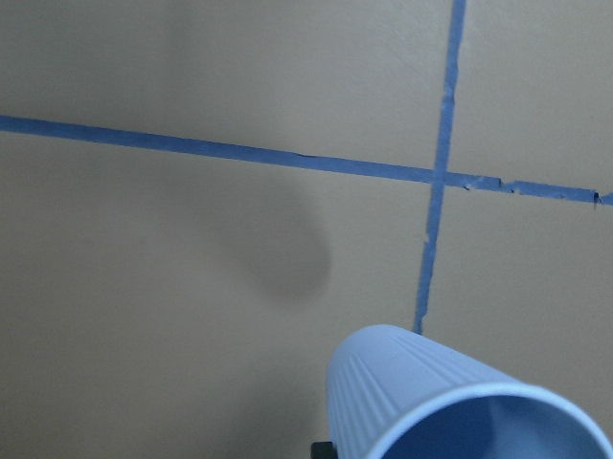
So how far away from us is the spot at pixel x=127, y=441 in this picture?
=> About 12.1 inches from the camera.
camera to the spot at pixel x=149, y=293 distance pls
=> The spot at pixel x=149, y=293 sits about 11.9 inches away.
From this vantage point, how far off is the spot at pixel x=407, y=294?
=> Maybe 12.8 inches.
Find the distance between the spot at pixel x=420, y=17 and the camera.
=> 12.4 inches or so.
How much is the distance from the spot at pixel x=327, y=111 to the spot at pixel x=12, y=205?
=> ~8.5 inches
